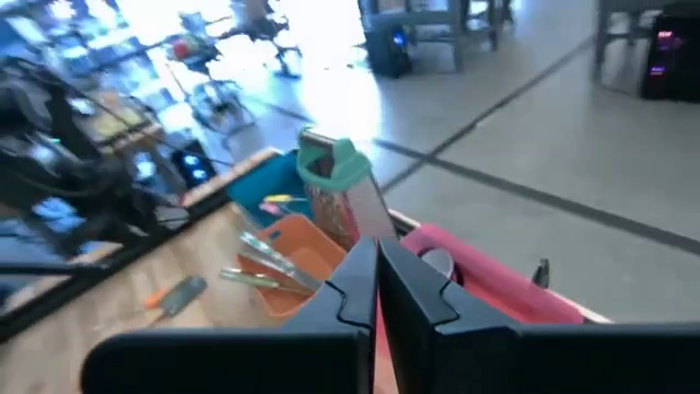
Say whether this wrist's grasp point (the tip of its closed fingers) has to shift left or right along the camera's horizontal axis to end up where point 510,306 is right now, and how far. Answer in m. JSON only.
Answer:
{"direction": "right", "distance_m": 0.209}

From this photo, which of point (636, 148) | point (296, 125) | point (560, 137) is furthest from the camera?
point (296, 125)

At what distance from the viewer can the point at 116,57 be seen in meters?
3.62

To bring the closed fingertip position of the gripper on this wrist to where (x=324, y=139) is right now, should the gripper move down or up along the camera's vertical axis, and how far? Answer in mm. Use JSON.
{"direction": "up", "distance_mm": 100}

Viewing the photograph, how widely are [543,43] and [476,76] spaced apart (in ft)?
2.57

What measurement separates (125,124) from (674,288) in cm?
245.1

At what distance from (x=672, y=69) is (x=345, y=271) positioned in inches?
111.97

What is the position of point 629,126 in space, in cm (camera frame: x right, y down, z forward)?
(165.2, -40.4, 207.3)

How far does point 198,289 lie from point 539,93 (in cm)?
277.8

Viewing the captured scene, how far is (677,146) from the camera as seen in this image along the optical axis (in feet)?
6.03

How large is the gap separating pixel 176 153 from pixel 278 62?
114.59 inches

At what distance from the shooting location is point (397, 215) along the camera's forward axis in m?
0.68

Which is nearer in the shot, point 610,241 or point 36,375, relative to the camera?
point 36,375

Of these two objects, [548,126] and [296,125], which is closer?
[548,126]

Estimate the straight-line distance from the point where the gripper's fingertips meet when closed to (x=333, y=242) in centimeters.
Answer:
46.8

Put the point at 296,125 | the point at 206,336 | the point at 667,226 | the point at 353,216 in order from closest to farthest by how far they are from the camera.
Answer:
the point at 206,336 < the point at 353,216 < the point at 667,226 < the point at 296,125

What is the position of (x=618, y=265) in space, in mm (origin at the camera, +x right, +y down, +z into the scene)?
(1075, 280, 1405)

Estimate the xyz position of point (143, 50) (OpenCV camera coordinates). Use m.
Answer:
(-2.179, -1.534, 3.757)

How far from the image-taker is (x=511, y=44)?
11.573ft

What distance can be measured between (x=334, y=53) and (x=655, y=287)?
4.36 m

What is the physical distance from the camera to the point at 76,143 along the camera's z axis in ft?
2.26

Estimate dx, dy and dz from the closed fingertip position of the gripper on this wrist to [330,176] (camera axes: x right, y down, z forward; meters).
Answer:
(-0.036, -0.045, 0.406)

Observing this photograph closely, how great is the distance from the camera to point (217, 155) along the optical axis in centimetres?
330.5

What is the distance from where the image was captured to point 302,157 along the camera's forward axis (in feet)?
1.87

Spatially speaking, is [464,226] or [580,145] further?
[580,145]

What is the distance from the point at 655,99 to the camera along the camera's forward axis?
2.20m

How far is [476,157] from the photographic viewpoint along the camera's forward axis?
224.9cm
